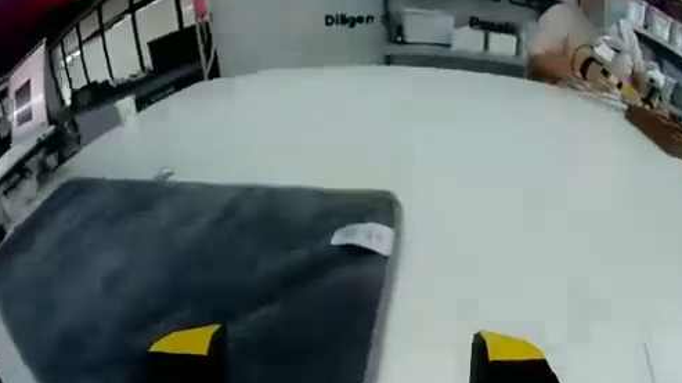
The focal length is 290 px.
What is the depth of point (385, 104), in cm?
56.6
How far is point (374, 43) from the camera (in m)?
2.723
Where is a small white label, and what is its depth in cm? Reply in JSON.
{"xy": [374, 237], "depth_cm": 25.4}
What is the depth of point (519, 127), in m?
0.442
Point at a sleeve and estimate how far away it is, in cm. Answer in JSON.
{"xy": [549, 32], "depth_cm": 86.7}
